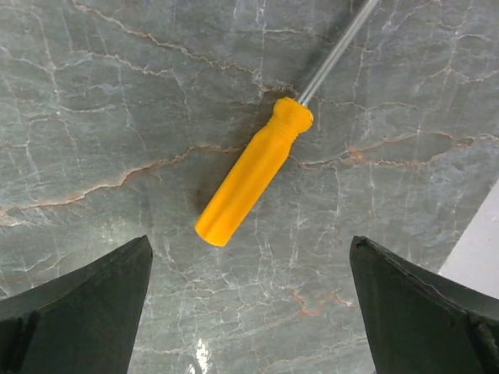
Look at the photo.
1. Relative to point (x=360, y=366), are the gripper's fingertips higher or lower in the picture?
Higher.
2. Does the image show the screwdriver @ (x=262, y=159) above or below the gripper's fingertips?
Above.
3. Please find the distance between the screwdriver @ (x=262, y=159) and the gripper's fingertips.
Approx. 1.4 in.
